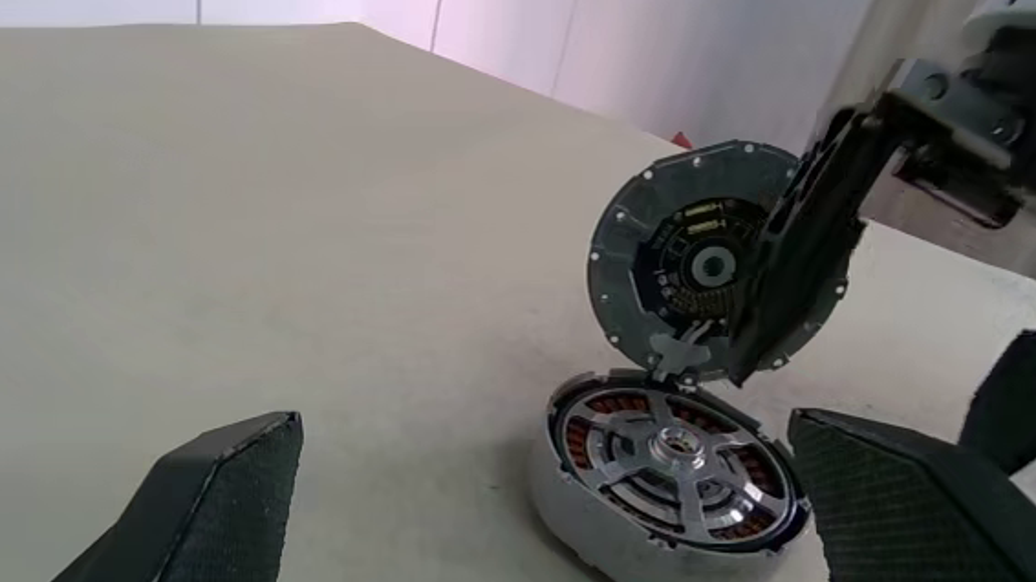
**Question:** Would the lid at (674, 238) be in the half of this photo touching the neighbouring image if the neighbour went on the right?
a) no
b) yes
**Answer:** b

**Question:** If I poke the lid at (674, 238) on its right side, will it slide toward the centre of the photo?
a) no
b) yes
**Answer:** b

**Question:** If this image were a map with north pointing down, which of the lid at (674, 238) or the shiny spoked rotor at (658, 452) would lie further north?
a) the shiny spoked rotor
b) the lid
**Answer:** a

